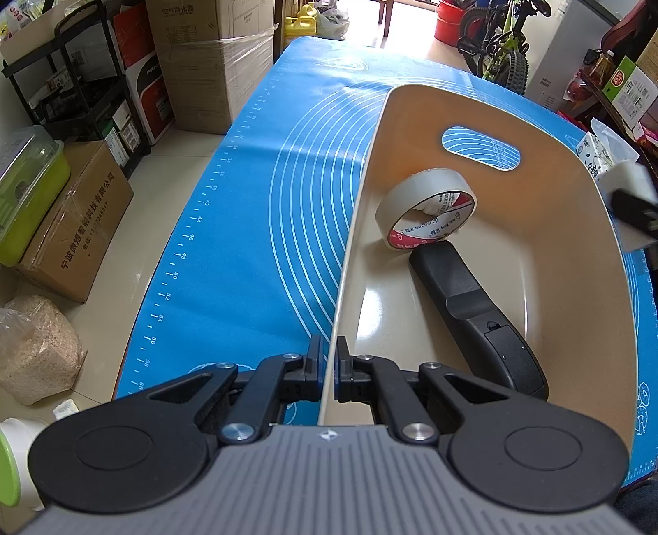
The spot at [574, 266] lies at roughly twenty-one centimetres from the camera.
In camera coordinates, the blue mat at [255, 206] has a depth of twenty-eight centimetres.
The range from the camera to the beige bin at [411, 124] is twenty-three centimetres.
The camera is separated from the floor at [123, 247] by seventy-two centimetres.
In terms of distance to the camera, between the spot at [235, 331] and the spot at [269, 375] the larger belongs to the spot at [235, 331].
